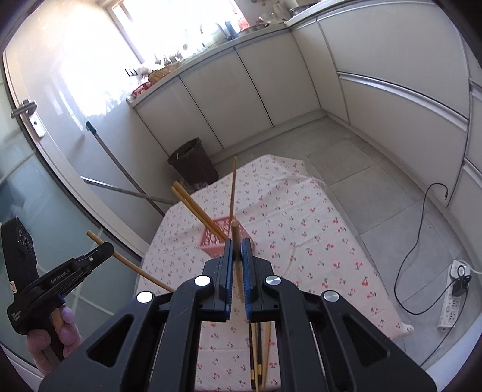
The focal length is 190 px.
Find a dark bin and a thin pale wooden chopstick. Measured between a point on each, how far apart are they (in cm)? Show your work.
Dark bin: at (191, 161), depth ≈ 107.1 cm
Thin pale wooden chopstick: at (214, 226), depth ≈ 38.6 cm
Offset in the image plane ≈ 36.4 cm
Depth offset = 107.1 - 38.6 = 68.5 cm
Straight-line distance = sqrt(offset in the image plane^2 + depth offset^2) = sqrt(36.4^2 + 68.5^2) = 77.6 cm
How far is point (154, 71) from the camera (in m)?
1.001
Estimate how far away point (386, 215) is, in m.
0.523
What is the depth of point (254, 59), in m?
0.928
